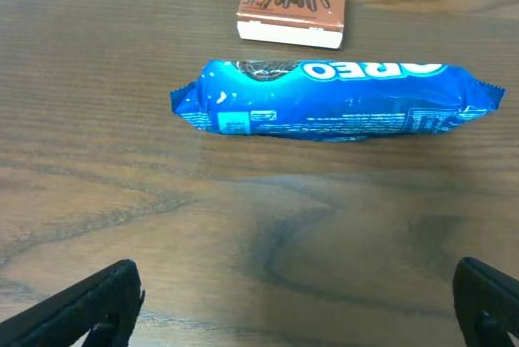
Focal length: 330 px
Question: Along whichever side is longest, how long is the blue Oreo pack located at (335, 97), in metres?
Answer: 0.175 m

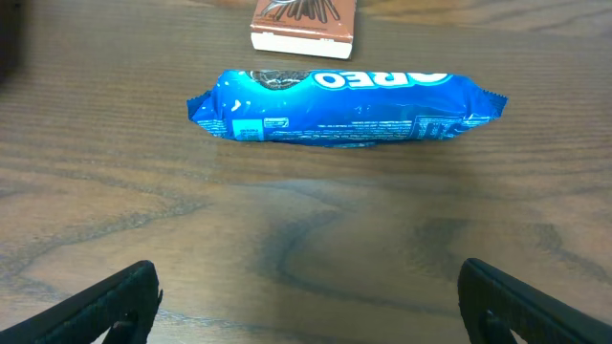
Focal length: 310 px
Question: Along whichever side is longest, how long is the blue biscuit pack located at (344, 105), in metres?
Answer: 0.175 m

